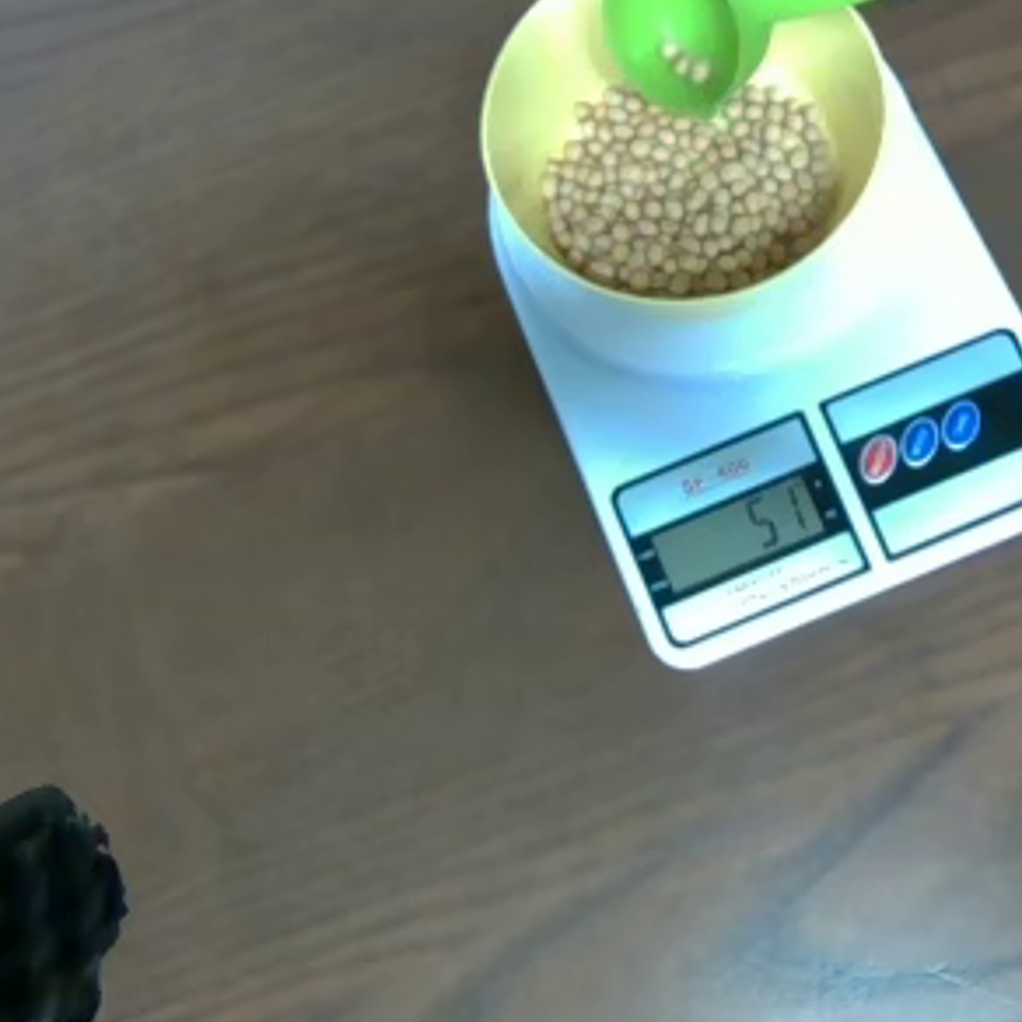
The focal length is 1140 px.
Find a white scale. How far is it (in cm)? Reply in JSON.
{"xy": [810, 477], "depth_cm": 36.3}
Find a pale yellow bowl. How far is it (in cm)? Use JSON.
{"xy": [554, 71], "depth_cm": 35.9}
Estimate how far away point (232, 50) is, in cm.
44.7
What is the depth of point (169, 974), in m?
0.359
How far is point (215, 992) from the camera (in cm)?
35.6
